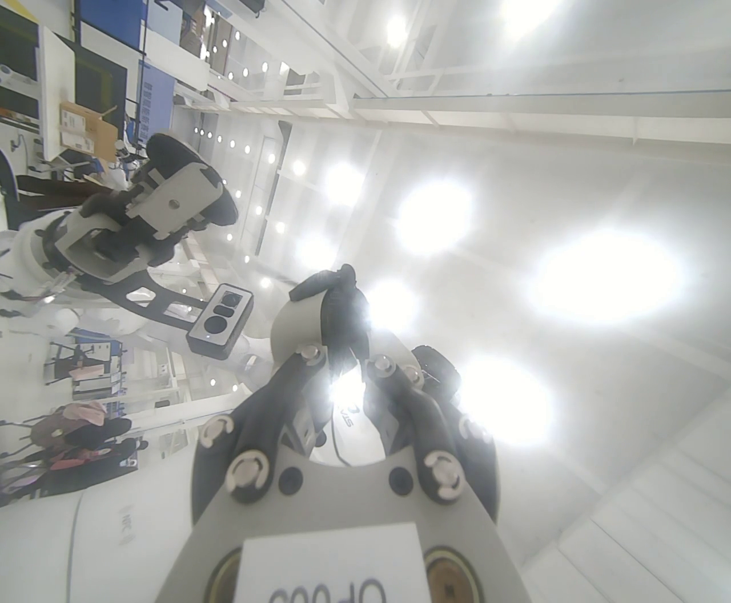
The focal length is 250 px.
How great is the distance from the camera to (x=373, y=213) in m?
4.42

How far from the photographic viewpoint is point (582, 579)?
3.12 m

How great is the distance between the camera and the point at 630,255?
2506 mm

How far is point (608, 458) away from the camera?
2.97 m

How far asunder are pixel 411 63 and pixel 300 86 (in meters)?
2.32

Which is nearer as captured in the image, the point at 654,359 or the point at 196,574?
the point at 196,574

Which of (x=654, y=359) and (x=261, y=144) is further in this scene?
(x=261, y=144)

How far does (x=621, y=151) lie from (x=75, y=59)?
480.7cm

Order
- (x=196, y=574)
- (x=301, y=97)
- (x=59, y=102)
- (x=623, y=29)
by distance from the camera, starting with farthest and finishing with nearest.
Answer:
1. (x=301, y=97)
2. (x=623, y=29)
3. (x=59, y=102)
4. (x=196, y=574)

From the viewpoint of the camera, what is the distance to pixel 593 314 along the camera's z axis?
271.4 cm

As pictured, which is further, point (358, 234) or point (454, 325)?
point (358, 234)

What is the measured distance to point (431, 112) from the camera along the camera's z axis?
350.1 centimetres

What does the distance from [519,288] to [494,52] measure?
2.91 meters

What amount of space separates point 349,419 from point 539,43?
4.42 meters

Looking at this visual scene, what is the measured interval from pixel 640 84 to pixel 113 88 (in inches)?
184.08

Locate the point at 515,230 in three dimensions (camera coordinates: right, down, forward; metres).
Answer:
(1.985, -0.829, 3.084)

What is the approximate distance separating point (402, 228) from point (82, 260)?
415.3 centimetres

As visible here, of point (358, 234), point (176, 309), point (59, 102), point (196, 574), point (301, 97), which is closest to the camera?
point (196, 574)

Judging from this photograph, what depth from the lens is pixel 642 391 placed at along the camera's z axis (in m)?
2.62

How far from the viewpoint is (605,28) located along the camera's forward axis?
2498 mm

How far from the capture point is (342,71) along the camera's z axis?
13.582ft

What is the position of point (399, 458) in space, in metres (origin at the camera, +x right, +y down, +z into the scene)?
(0.012, 0.040, 0.065)

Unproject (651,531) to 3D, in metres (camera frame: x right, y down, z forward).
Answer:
(3.359, 2.603, 2.847)
